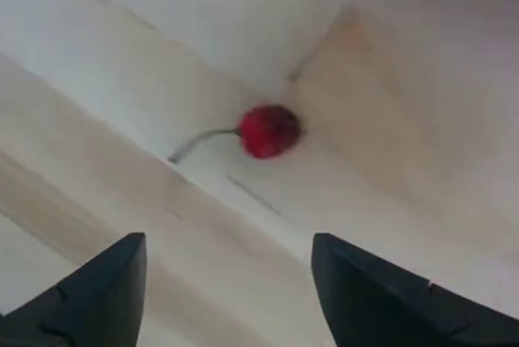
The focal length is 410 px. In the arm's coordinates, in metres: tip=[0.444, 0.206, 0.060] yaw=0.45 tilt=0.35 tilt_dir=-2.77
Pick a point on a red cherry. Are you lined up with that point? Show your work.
Red cherry: pixel (270, 132)
Spot straight below the gripper: (280, 183)
Gap right in the picture ≈ -0.002 m
Gap up in the picture ≈ 0.023 m
Picture right, in the arm's axes = (cos(yaw), sin(yaw)) = (cos(0.45), sin(0.45)) = (0.900, 0.435)
Picture up, in the arm's axes = (-sin(yaw), cos(yaw)) = (-0.435, 0.900)
Move = gap right × picture right + gap up × picture up = -0.002 × (0.900, 0.435) + 0.023 × (-0.435, 0.900) = (-0.012, 0.020) m
Target = tip + move = (0.444, 0.206) + (-0.012, 0.020) = (0.432, 0.226) m
Distance to move = √((-0.012)² + 0.020²) = 0.023 m
Lined up (within 0.02 m)? 0.023 ≥ 0.02, so no
